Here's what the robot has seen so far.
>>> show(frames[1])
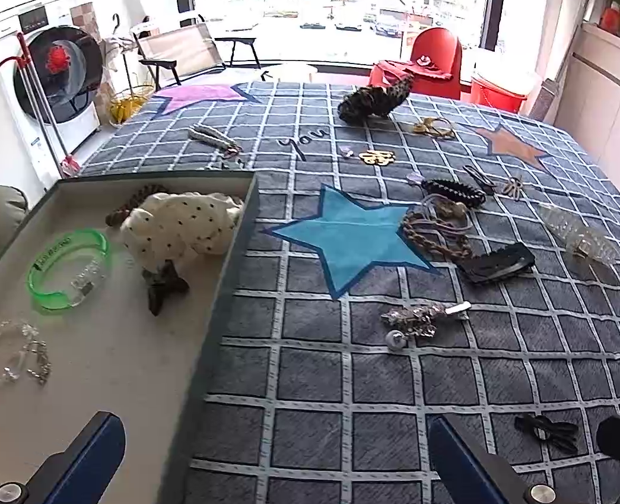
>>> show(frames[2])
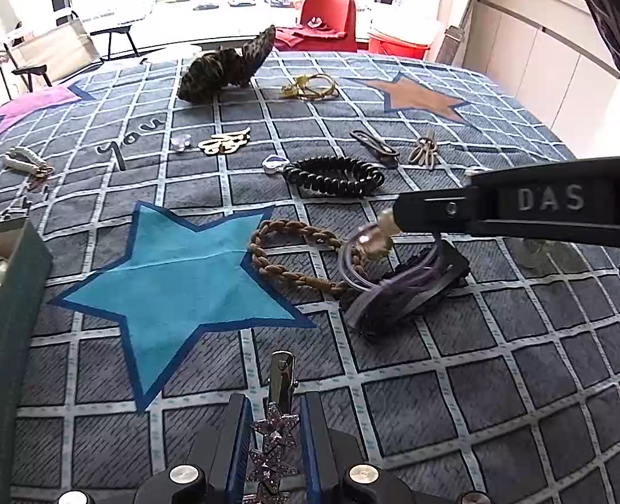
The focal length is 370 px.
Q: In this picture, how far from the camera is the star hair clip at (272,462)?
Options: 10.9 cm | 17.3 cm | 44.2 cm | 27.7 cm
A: 10.9 cm
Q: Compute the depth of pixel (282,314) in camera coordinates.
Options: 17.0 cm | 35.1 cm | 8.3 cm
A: 17.0 cm
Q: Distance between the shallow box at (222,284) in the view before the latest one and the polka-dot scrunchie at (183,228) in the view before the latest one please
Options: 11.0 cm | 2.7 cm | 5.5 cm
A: 5.5 cm
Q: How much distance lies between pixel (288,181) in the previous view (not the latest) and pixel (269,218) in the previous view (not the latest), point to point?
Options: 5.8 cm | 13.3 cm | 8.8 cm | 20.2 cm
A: 5.8 cm
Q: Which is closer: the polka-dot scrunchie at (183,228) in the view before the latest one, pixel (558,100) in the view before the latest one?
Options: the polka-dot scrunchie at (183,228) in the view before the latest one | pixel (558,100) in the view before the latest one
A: the polka-dot scrunchie at (183,228) in the view before the latest one
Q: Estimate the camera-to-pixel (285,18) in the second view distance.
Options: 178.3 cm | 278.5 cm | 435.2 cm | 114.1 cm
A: 178.3 cm
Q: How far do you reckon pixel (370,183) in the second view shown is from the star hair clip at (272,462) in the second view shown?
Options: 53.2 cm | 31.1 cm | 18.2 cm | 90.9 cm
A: 18.2 cm
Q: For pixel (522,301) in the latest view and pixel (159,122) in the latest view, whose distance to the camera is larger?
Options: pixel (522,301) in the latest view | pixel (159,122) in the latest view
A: pixel (159,122) in the latest view
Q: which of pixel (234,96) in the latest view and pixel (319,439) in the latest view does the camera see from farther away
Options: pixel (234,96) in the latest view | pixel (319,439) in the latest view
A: pixel (234,96) in the latest view
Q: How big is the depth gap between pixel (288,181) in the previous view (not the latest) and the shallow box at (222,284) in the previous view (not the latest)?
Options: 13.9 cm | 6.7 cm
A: 13.9 cm
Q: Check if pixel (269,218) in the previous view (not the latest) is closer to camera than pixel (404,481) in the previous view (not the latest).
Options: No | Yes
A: No
